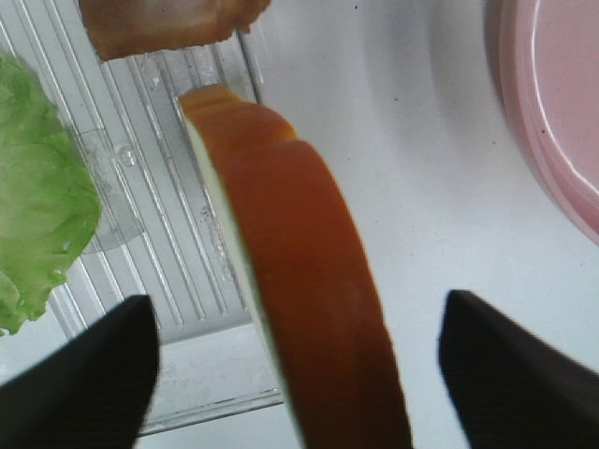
viewer distance to the point at (145, 260): 21 cm
camera range to the point at (474, 228): 21 cm
the point at (240, 66) depth estimate: 19 cm
depth of the point at (113, 234): 21 cm
estimated depth of the point at (13, 192): 19 cm
the point at (113, 234) → the point at (474, 228) length: 16 cm
the point at (143, 60) distance from viewpoint: 19 cm
